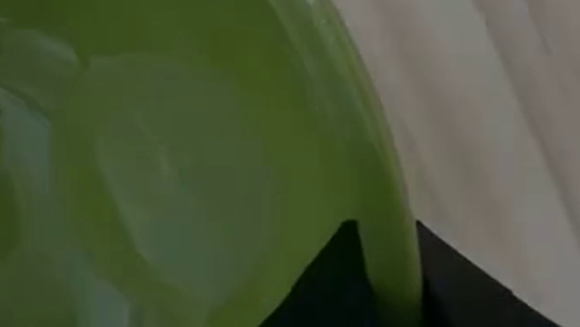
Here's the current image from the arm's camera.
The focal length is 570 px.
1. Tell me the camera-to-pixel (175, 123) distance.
It's 14.5 centimeters away.
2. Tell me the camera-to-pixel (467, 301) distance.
It's 7.2 centimeters away.
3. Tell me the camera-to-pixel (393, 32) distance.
It's 26.3 centimeters away.
